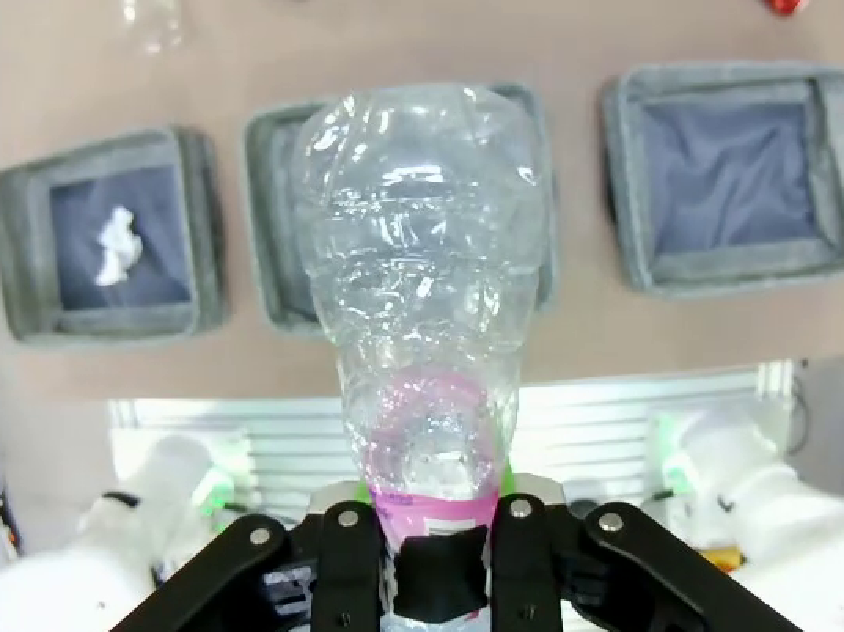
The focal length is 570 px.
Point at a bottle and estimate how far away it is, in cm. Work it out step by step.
Pixel: (420, 183)
Edges: (391, 88), (497, 495)
Span in pixels = √((497 − 391)² + (495 − 88)²) = 421 px
Real span ≈ 8.4 cm
Distance = focal length × real span ÷ span in pixels = 570 × 8.4 ÷ 421 = 11.4 cm
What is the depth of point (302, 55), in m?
0.574
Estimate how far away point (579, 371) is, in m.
0.608
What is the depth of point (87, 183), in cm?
61.0
